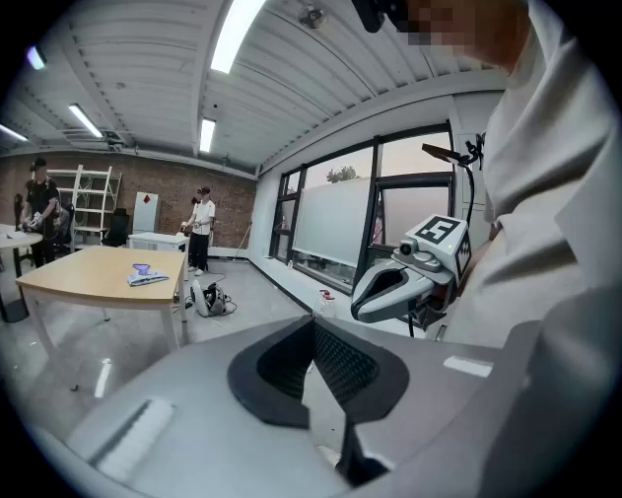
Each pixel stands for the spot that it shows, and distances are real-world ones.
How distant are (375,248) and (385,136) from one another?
1571 millimetres

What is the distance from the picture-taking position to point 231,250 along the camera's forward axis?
14.232 ft

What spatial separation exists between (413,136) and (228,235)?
4888mm

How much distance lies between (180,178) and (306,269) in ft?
13.479

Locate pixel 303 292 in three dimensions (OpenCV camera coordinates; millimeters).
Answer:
(-123, 683, 2278)

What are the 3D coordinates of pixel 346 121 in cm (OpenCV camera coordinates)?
(49.0, -174.4, 162.3)

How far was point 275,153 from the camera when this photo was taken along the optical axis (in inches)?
124.03

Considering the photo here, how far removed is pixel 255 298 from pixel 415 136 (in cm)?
327.8

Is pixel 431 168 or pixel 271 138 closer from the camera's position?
pixel 431 168

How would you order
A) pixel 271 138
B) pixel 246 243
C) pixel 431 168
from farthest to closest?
pixel 246 243 → pixel 271 138 → pixel 431 168

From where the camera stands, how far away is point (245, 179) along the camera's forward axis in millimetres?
4179

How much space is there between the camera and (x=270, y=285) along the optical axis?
2.970 meters

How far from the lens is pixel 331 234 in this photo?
2.395 metres

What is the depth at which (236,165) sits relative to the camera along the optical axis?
3.864 m

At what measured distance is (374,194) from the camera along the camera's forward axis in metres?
1.720

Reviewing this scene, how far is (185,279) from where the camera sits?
7.179ft

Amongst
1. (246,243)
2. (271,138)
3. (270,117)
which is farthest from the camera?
(246,243)

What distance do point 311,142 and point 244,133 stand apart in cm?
140.2

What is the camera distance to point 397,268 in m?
0.190

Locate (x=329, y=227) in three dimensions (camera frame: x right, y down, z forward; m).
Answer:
(0.311, -0.361, 2.432)

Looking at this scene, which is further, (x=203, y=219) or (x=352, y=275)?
(x=203, y=219)

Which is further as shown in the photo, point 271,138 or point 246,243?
point 246,243

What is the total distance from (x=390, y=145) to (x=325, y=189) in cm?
126.8
